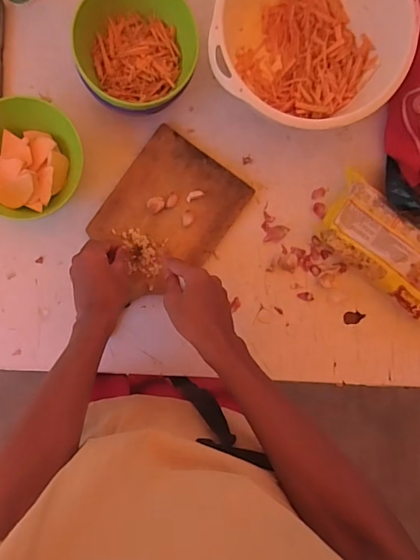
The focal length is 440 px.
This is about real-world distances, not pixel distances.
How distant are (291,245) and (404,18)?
301 millimetres

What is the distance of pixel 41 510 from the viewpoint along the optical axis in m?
0.273

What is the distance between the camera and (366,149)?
673 millimetres

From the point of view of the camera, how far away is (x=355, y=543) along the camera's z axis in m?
0.356

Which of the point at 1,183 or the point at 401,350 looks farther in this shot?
the point at 401,350

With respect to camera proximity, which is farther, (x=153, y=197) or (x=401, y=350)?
(x=401, y=350)

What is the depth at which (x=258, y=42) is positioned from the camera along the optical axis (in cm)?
65.8

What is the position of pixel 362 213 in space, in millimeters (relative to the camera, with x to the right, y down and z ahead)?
(200, -86, 625)

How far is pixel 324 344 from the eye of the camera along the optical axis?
0.660 meters

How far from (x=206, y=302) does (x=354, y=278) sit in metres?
0.269

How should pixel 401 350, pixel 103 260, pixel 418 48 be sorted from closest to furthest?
1. pixel 103 260
2. pixel 418 48
3. pixel 401 350

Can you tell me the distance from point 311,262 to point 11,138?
0.450 m

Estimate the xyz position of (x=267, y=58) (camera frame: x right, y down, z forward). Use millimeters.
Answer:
(77, -311, 661)

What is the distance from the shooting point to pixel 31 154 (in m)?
0.565

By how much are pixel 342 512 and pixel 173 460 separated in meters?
0.150

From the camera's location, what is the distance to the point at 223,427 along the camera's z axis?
464 mm

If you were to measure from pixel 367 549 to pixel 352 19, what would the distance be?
65.4 centimetres

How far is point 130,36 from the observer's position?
57.9cm

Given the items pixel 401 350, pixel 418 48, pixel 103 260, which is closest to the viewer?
pixel 103 260

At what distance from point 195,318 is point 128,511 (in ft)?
0.736

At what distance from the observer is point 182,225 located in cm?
62.0

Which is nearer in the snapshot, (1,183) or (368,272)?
(1,183)

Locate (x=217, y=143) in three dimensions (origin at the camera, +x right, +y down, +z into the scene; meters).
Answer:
(0.006, -0.193, 0.646)
